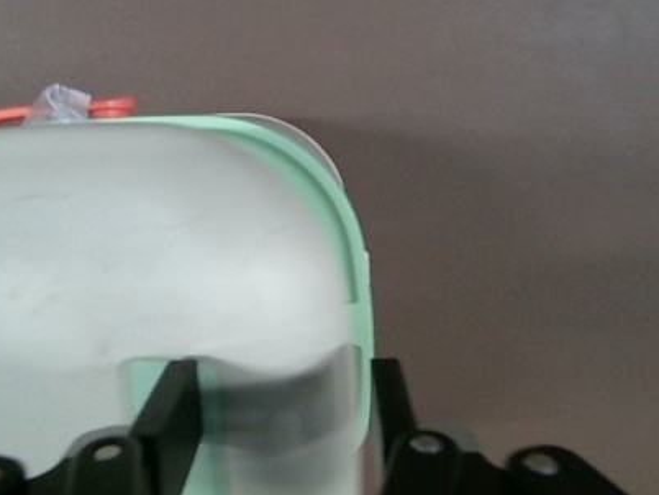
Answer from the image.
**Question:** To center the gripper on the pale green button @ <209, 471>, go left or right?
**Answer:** left

